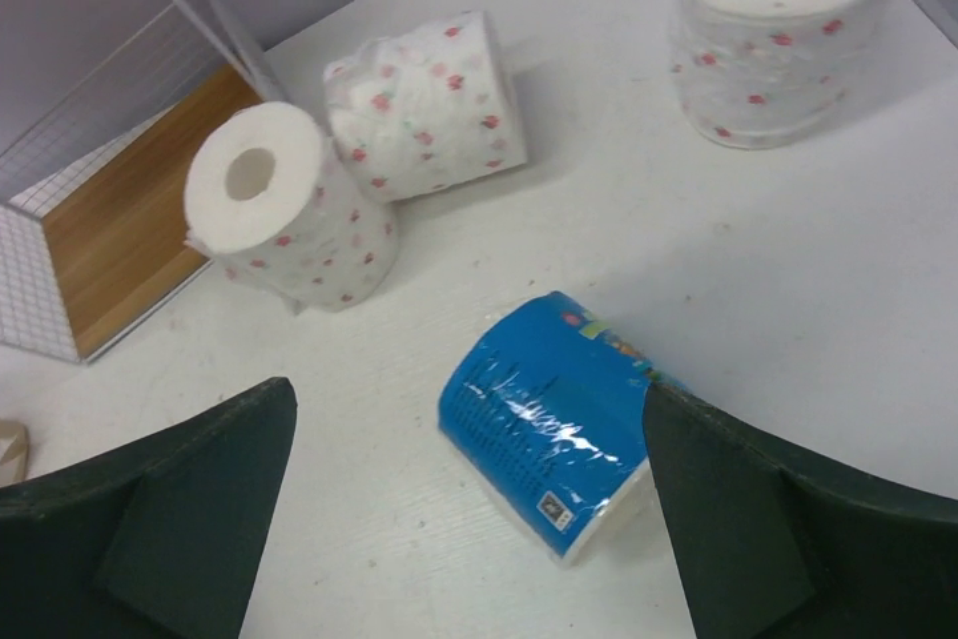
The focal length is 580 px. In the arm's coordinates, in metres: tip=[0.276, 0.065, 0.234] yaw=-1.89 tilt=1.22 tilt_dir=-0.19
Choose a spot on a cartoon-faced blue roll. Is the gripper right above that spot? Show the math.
Cartoon-faced blue roll: pixel (543, 393)
Spot straight below the gripper: (563, 443)
Error right in the picture: about -0.008 m
Error up in the picture: about 0.024 m
Picture right, in the arm's axes = (cos(yaw), sin(yaw)) = (cos(-1.89), sin(-1.89)) = (-0.314, -0.949)
Picture up, in the arm's axes = (-sin(yaw), cos(yaw)) = (0.949, -0.314)
Move = error right * picture right + error up * picture up = -0.008 * (-0.314, -0.949) + 0.024 * (0.949, -0.314) = (0.025, 0.000) m
Goal = tip + move = (0.276, 0.065) + (0.025, 0.000) = (0.301, 0.065) m
Distance to move = sqrt(0.025^2 + 0.000^2) = 0.025 m
Lined up (within 0.02 m)? 0.025 >= 0.02, so no
